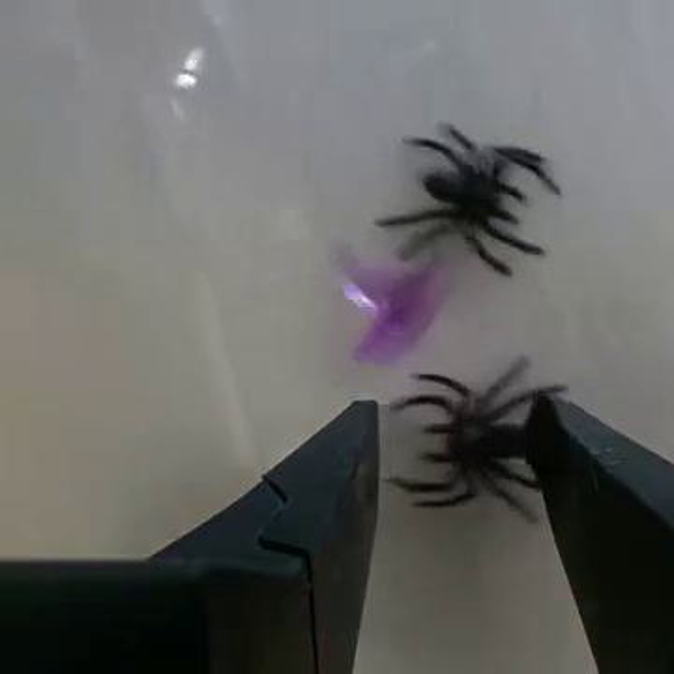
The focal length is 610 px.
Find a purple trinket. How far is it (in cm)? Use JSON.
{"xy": [388, 306], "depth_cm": 11.8}
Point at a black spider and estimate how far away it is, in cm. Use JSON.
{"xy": [465, 446], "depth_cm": 11.2}
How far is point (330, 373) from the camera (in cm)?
11.6
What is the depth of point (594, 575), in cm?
8.4
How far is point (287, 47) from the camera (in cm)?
13.0
